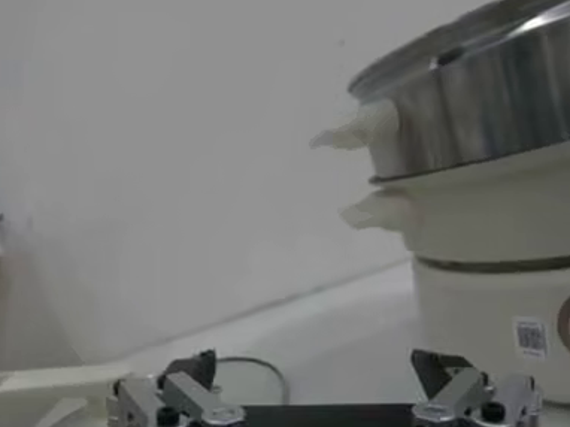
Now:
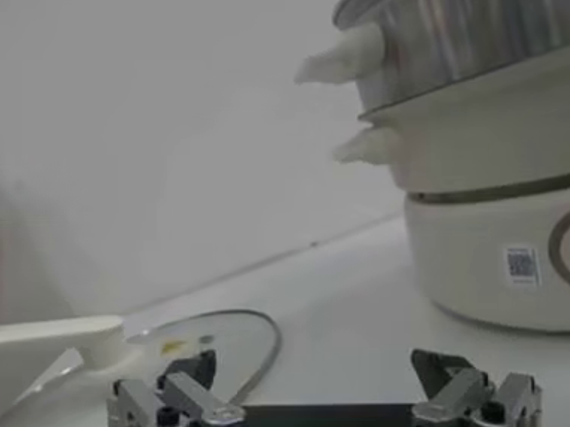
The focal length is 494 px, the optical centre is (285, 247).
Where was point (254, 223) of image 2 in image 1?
[260, 267]
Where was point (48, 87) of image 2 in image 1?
[63, 130]
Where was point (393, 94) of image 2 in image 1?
[406, 166]
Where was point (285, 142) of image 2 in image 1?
[293, 189]
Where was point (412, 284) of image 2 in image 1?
[418, 339]
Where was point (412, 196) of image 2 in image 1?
[422, 260]
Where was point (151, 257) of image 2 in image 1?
[156, 298]
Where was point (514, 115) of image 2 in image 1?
[524, 197]
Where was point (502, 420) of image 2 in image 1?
on the gripper
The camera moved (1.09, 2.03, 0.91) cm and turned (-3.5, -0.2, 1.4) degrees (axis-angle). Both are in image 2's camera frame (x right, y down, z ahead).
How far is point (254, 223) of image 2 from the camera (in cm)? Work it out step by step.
In image 1: (260, 267)
Lens distortion: small
Corrected for the turn = (260, 267) rotated by (3.5, 0.2, -1.4) degrees = (262, 237)
Disparity in y = 237 − 223 = 14 px
Pixels from centre = 237 − 247 = -10 px
Depth = (focal length × move down − pixels from centre × move ahead) / disparity = (494 × 2.03 − (-10) × 0.91) / 14 = (1002.82 − (-9.1)) / 14 = 1011.92 / 14 = 72.3 cm
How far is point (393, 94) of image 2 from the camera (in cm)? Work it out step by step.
In image 1: (406, 166)
Lens distortion: small
Corrected for the turn = (406, 166) rotated by (3.5, 0.2, -1.4) degrees = (407, 132)
Disparity in y = 132 − 94 = 38 px
Pixels from centre = 132 − 247 = -115 px
Depth = (focal length × move down − pixels from centre × move ahead) / disparity = (494 × 2.03 − (-115) × 0.91) / 38 = (1002.82 − (-104.65)) / 38 = 1107.47 / 38 = 29.1 cm
